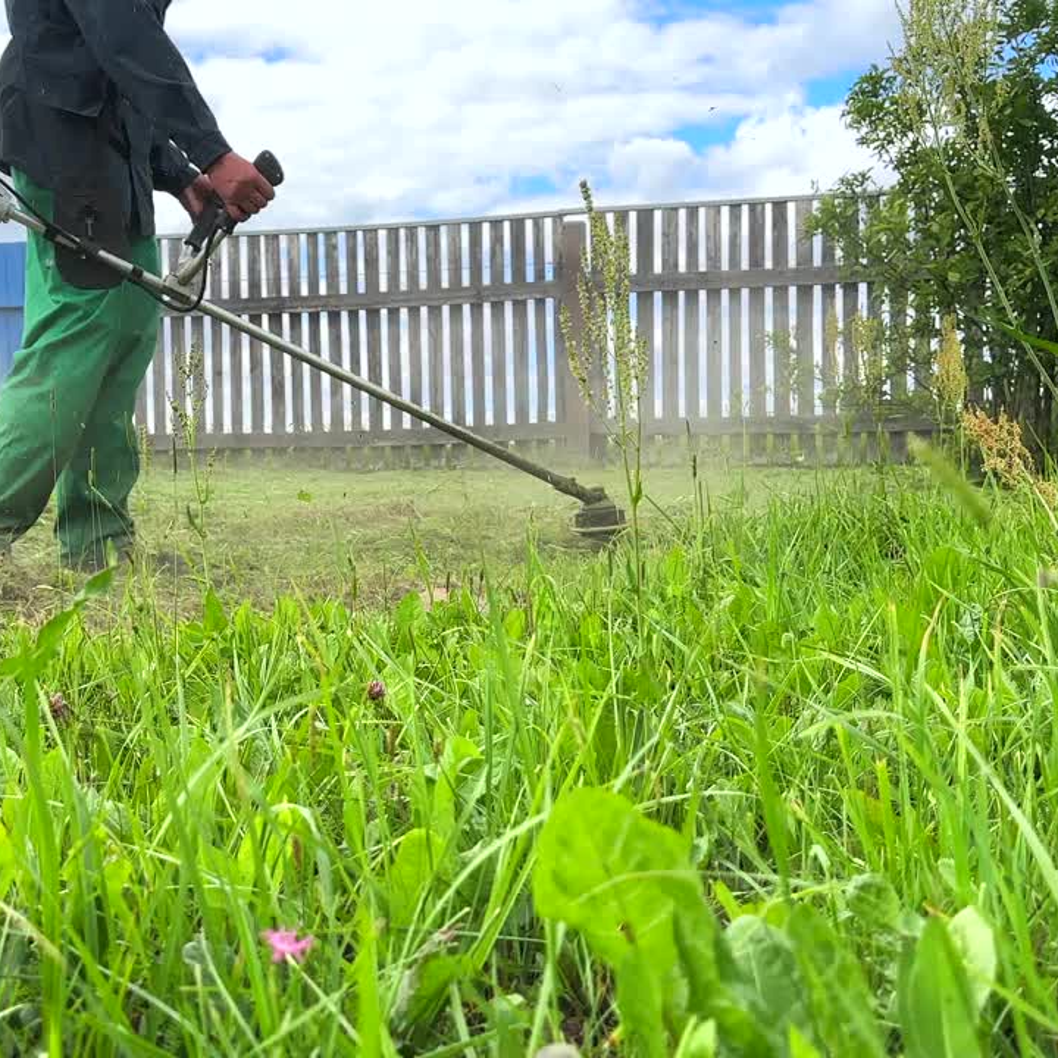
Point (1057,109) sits 5.75 m from the camera.
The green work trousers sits 4.02 m from the camera.
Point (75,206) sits 4.06 m from the camera.
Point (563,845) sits 1.62 m from the camera.
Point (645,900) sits 1.61 m from the camera.
